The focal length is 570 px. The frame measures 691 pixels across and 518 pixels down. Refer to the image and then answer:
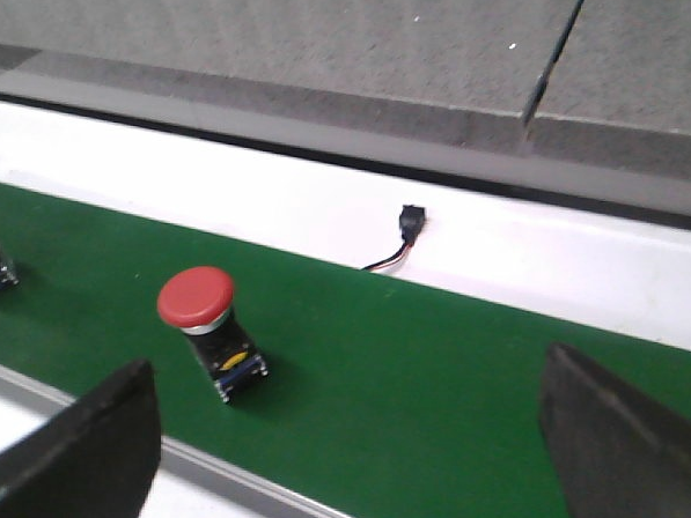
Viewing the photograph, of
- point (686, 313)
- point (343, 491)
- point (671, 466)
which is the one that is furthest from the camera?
point (686, 313)

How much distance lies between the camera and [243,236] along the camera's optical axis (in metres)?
0.517

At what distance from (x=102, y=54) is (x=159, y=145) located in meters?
0.109

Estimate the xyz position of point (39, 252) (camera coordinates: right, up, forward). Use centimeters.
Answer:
(-23.2, 0.5, 43.5)

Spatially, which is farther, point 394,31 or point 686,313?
point 394,31

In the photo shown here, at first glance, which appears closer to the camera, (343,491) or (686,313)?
(343,491)

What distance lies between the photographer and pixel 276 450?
0.981 feet

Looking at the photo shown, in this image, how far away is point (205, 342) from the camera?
0.946 ft

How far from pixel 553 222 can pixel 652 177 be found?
0.262 feet

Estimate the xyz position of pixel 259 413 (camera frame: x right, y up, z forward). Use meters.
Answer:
(-0.047, -0.084, 0.315)

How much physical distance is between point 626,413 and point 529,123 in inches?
15.30

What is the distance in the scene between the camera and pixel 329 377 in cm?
32.5

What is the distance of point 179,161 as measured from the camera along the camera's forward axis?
24.24 inches

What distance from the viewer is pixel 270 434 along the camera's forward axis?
0.306 meters

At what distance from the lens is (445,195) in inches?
20.50

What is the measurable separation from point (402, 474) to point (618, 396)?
20.9 centimetres

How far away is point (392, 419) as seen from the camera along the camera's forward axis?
0.303 m

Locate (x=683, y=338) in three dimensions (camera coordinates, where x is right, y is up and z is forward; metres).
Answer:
(0.226, -0.053, 0.388)

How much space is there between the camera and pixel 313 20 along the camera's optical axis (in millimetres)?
598

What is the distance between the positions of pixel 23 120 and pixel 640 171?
2.303 ft

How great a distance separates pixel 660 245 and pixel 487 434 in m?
0.253

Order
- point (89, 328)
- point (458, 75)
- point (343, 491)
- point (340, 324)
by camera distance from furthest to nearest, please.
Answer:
point (458, 75), point (89, 328), point (340, 324), point (343, 491)

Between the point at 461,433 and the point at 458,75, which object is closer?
the point at 461,433
